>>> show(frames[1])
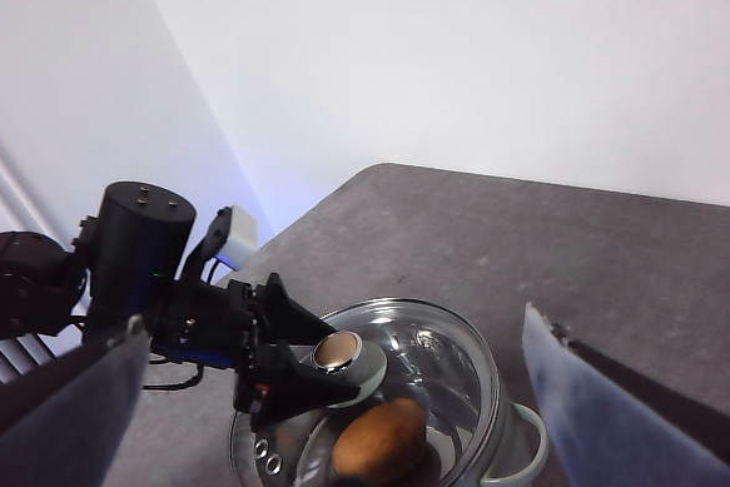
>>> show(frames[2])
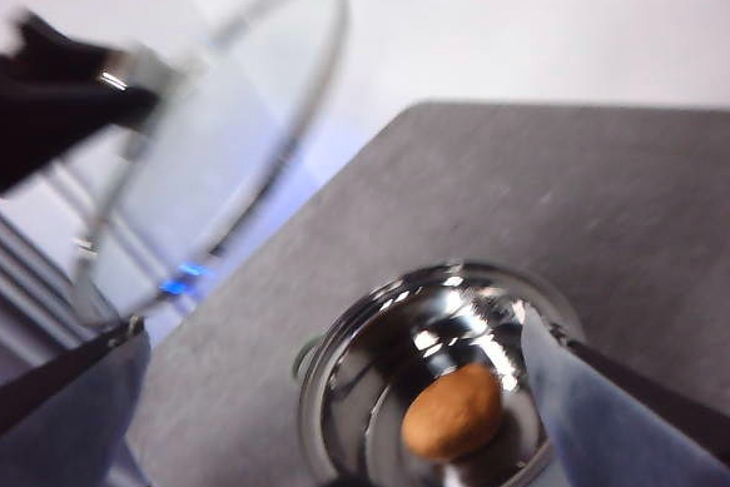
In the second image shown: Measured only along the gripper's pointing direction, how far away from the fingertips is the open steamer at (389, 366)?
0.351 m

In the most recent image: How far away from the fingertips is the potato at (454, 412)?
0.348 m

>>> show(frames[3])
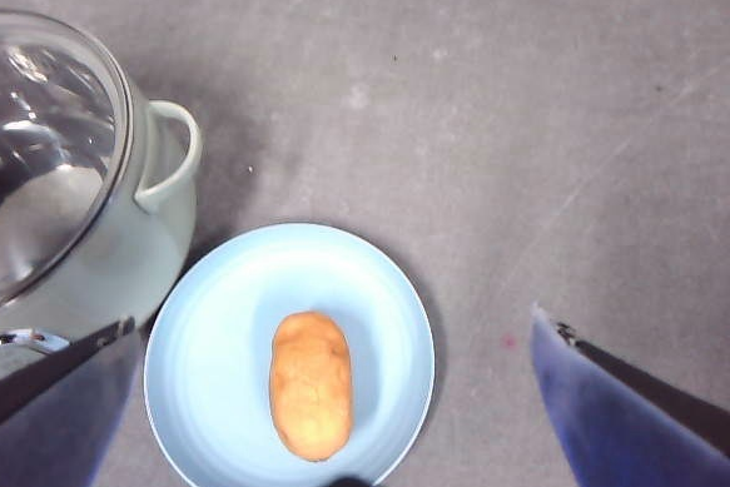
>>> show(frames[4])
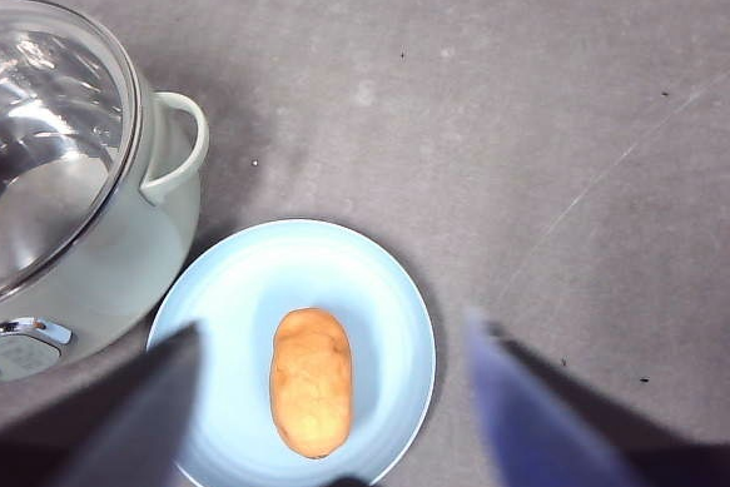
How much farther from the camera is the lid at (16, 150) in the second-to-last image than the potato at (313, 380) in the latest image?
0.112 m

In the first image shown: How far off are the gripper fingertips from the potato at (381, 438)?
0.386 m

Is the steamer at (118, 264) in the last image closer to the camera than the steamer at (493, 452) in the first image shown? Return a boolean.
true

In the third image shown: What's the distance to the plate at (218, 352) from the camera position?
0.414 m

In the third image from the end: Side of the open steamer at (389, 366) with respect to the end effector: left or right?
right

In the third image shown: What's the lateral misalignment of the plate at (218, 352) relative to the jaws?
0.088 m left

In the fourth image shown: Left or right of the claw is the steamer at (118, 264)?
left

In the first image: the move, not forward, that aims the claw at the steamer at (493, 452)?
0.109 m right and 0.223 m down

